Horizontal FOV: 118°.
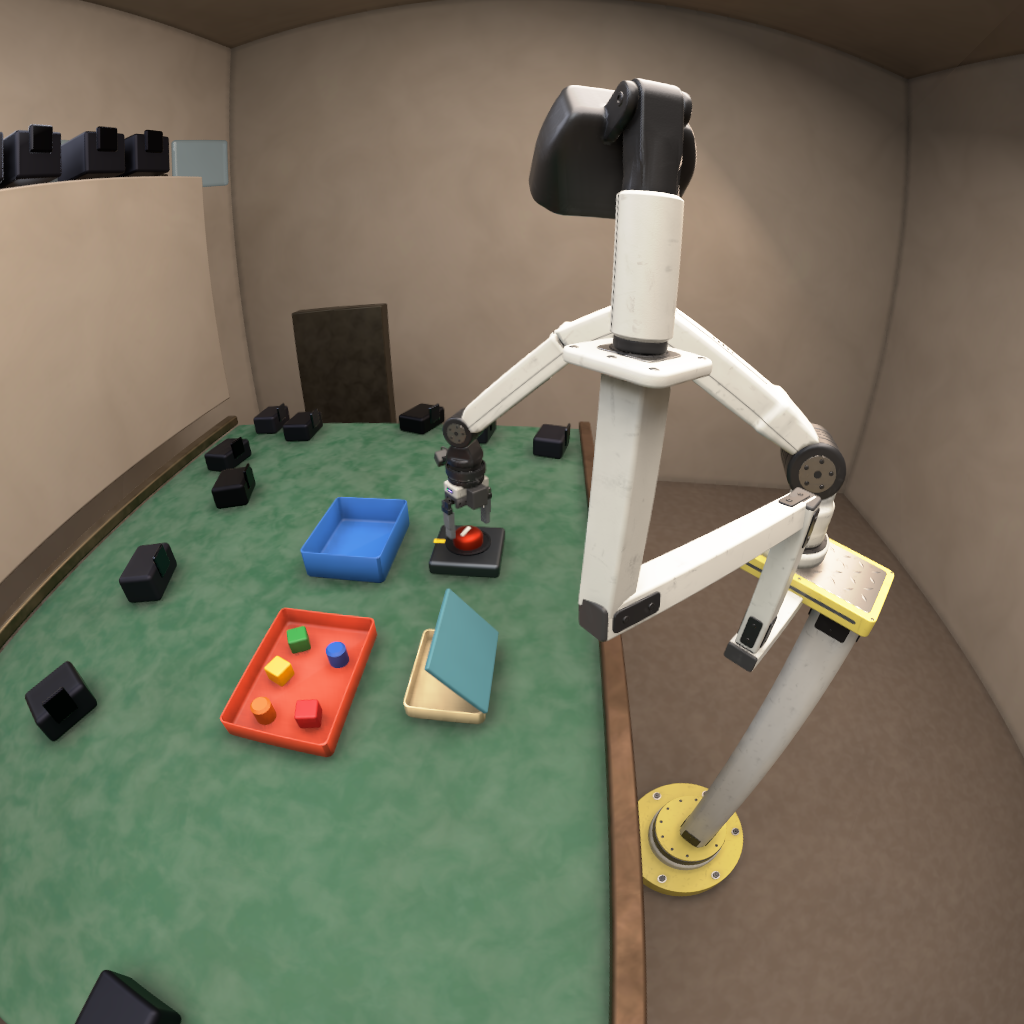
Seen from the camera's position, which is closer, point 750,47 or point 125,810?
point 125,810

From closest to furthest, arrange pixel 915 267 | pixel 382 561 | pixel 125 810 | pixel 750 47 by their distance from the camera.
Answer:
pixel 125 810 < pixel 382 561 < pixel 750 47 < pixel 915 267

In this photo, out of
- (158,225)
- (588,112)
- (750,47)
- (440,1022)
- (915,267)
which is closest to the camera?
(588,112)

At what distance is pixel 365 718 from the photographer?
2.039ft

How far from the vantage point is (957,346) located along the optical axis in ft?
5.555

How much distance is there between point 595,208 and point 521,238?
2.422 m

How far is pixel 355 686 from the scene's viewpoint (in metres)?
0.653

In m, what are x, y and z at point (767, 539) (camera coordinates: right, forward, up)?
(0.227, 0.400, -0.024)

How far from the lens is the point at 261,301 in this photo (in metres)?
2.552

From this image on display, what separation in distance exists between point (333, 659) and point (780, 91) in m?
3.149

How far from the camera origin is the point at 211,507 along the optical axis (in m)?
1.085

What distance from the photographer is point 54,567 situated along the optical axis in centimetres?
79.2

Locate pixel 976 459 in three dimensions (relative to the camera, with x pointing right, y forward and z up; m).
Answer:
(2.233, 1.628, 0.252)

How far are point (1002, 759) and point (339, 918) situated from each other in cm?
236.0

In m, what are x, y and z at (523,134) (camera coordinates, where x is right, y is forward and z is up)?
(0.058, 2.007, 1.917)

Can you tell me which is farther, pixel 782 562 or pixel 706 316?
pixel 706 316

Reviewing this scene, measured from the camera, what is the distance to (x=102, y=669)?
62.8cm

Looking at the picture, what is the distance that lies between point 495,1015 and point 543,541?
0.811m

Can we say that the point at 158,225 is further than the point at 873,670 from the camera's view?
No

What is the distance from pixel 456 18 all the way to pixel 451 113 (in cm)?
59.7

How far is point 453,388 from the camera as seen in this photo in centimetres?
279.5

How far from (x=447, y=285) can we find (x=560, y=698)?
7.823ft

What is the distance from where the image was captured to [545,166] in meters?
0.219
